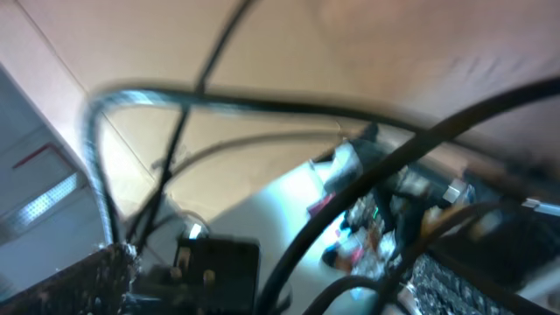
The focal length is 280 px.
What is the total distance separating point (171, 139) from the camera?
34.23 inches

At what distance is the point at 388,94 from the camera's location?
628 millimetres

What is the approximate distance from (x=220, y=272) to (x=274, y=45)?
2.412 ft

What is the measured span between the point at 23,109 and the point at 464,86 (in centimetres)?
325.2

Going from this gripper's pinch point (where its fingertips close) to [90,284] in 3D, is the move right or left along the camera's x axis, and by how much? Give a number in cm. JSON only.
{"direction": "left", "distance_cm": 4.7}

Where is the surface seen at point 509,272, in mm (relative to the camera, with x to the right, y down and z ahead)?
(287, 144, 347)

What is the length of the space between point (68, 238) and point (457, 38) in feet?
9.519

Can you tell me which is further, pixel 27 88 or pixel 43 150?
pixel 43 150

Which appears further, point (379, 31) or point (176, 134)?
point (176, 134)

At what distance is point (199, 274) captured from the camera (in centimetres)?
18.5

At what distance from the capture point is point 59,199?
2372 mm

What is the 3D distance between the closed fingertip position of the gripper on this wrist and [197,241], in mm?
128

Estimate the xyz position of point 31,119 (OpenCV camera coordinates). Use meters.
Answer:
(-2.170, -0.323, 2.483)

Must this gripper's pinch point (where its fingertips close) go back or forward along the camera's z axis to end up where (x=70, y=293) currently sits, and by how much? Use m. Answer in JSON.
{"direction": "back", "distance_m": 0.030}

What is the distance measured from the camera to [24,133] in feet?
8.165

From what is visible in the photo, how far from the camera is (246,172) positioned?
36.71 inches

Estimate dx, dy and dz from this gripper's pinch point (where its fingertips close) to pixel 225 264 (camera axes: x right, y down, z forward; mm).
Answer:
(-36, 40, 100)

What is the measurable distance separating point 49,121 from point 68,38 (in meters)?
0.249

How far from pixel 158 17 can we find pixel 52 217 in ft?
7.754

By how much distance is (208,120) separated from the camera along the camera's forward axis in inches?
33.95

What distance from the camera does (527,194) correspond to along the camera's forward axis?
383mm

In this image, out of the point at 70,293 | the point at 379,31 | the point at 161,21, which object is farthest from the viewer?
the point at 161,21

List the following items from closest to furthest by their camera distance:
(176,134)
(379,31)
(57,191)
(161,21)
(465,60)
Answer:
(465,60)
(379,31)
(161,21)
(176,134)
(57,191)

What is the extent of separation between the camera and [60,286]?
0.064 m

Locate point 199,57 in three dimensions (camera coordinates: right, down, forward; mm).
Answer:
(-221, -278, 798)

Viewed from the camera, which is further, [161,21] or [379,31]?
[161,21]

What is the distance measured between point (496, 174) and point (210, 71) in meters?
0.705
